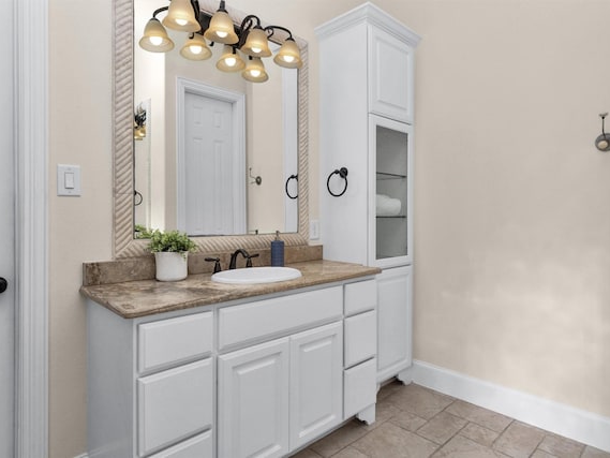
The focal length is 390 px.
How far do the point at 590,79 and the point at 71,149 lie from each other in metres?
2.36

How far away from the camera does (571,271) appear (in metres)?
1.94

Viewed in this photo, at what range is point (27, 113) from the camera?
1461 mm

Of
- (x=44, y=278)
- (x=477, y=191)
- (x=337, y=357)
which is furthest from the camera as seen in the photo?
(x=477, y=191)

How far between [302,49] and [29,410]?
2.24m

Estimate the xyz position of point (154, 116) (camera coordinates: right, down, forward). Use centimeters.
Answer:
(-67, -51, 177)

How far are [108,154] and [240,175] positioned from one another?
2.16ft

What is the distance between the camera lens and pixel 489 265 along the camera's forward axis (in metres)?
2.24

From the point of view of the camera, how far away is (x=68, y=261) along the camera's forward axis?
1560 millimetres

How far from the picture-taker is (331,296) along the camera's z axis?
1.81 meters

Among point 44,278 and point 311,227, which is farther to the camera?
point 311,227

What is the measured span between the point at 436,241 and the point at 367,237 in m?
0.53

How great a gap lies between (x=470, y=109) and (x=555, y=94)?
445mm

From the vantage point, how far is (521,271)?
2.11 metres

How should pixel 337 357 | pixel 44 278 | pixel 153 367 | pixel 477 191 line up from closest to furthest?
pixel 153 367 → pixel 44 278 → pixel 337 357 → pixel 477 191

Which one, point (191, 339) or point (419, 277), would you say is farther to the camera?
point (419, 277)

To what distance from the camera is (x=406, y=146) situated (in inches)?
98.6

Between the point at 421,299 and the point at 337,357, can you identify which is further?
the point at 421,299

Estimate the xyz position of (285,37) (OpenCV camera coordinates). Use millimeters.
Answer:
(-113, -1131, 2306)

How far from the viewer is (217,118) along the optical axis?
6.62 feet

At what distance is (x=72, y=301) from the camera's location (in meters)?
1.57

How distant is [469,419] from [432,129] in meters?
1.72

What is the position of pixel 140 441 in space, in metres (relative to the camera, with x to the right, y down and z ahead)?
(-0.51, 0.67, 1.24)
